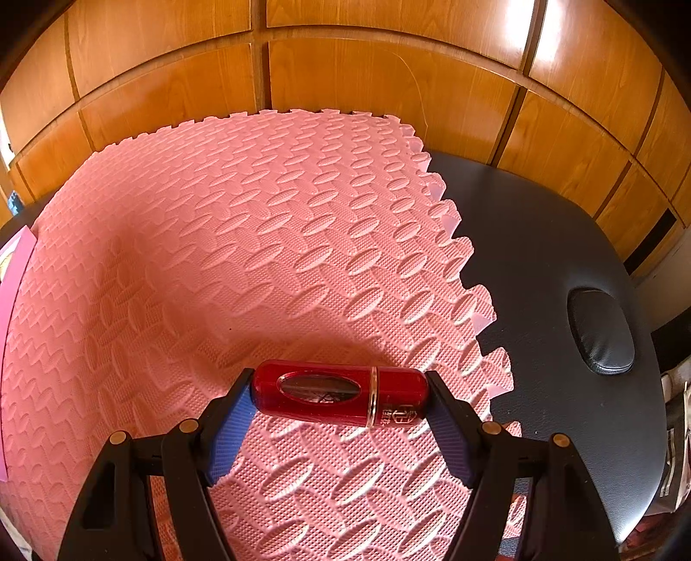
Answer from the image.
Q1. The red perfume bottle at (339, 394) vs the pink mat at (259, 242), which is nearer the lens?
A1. red perfume bottle

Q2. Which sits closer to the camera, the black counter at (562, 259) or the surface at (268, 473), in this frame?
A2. surface at (268, 473)

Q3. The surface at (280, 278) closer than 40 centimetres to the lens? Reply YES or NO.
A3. YES.

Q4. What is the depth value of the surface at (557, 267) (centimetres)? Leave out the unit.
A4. 22.3

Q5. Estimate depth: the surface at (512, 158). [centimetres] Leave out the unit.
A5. 34.6

